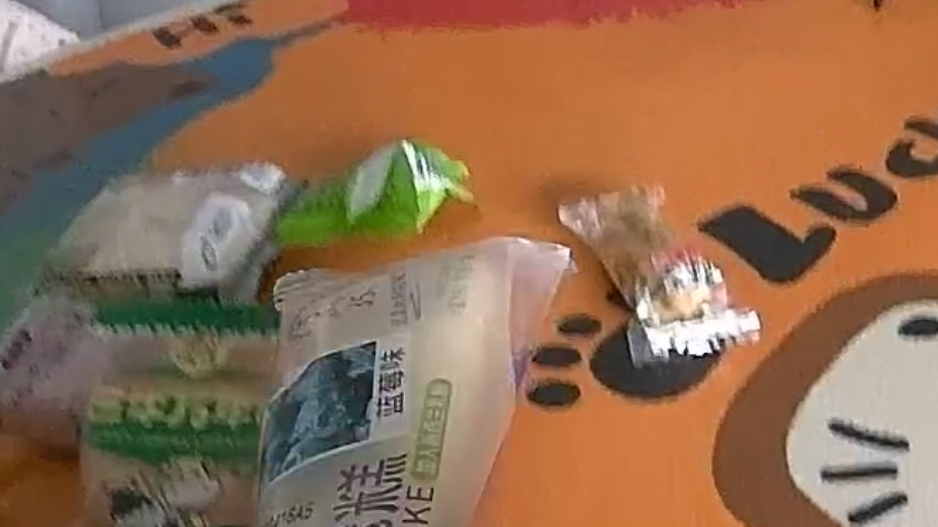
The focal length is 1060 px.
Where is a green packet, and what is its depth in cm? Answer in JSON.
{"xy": [400, 186], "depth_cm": 30.8}
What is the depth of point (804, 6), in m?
0.439
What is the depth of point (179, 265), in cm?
30.5
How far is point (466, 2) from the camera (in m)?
0.515
